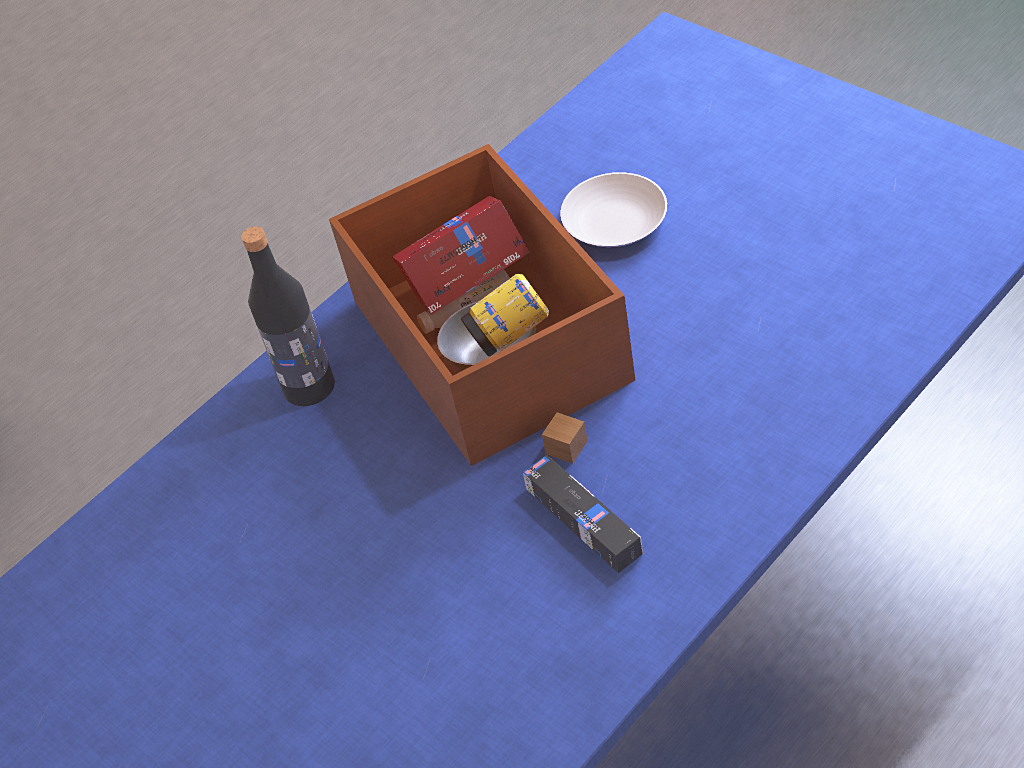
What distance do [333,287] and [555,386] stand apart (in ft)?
4.220

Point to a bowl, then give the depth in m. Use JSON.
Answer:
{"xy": [613, 209], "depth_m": 2.389}

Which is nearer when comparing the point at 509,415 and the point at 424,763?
the point at 424,763

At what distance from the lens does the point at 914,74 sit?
3456 mm

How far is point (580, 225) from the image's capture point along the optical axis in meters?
2.371

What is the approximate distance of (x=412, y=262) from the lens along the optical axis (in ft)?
7.146

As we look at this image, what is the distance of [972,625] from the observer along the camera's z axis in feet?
8.346

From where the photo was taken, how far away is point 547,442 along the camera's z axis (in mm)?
2077

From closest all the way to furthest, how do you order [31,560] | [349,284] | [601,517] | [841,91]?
1. [601,517]
2. [31,560]
3. [349,284]
4. [841,91]

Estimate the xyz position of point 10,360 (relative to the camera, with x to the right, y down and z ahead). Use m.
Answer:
(-1.050, -0.049, 3.277)

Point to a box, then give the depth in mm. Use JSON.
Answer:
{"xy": [461, 254], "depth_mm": 2193}

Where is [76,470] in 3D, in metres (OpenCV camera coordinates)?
(-0.848, 0.168, 3.048)

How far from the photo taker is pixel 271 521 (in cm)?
209.4

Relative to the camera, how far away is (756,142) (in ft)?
8.032

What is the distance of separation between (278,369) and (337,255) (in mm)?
1198

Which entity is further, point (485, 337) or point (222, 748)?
point (485, 337)

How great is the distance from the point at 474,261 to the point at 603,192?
0.307 m

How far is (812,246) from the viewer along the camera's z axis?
228.3 centimetres

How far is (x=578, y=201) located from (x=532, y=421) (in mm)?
441
